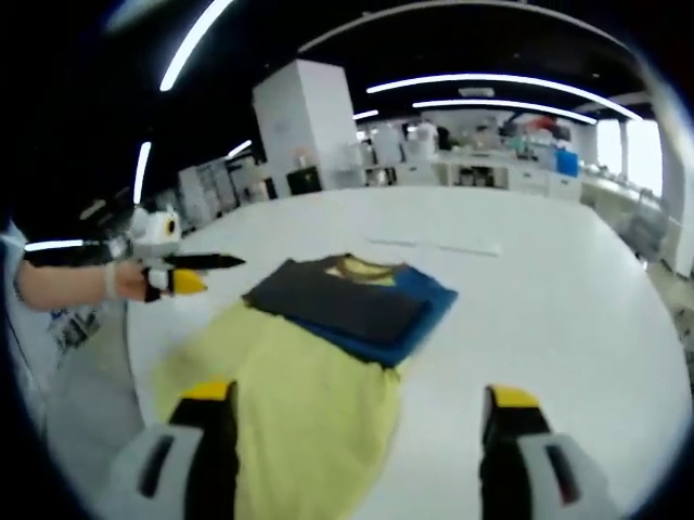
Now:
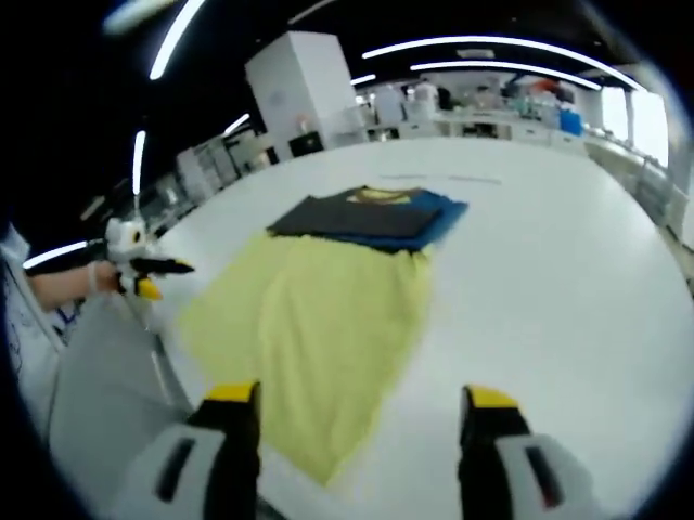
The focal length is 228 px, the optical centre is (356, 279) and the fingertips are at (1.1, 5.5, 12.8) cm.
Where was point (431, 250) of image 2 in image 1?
[406, 365]
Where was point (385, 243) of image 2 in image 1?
[358, 348]
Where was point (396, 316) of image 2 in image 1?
[357, 446]
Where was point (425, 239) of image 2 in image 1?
[402, 351]
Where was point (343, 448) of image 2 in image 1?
out of view
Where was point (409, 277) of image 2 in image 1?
[376, 401]
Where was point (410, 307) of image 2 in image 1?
[372, 438]
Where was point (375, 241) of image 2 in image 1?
[348, 342]
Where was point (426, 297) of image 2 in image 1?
[392, 423]
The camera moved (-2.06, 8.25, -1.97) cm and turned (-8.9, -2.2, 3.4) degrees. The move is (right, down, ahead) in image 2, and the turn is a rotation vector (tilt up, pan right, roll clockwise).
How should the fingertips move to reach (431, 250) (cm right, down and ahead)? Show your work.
Match in image 1: (406, 365)
Lens distortion: too large to triangulate
Estimated depth ≈ 24.7 cm
Right of the camera ≈ 8.4 cm
Down from the camera ≈ -3.3 cm
From the fingertips = (right, down, depth) - fingertips = (8.4, -3.3, 24.7) - (1.1, 5.5, 12.8) = (7.3, -8.8, 11.9) cm
Between the fingers? no
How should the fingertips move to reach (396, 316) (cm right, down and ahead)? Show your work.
Match in image 1: (357, 446)
Lens distortion: too large to triangulate
Estimated depth ≈ 19.5 cm
Right of the camera ≈ 3.5 cm
Down from the camera ≈ 3.3 cm
From the fingertips = (right, down, depth) - fingertips = (3.5, 3.3, 19.5) - (1.1, 5.5, 12.8) = (2.4, -2.2, 6.7) cm
Between the fingers? no
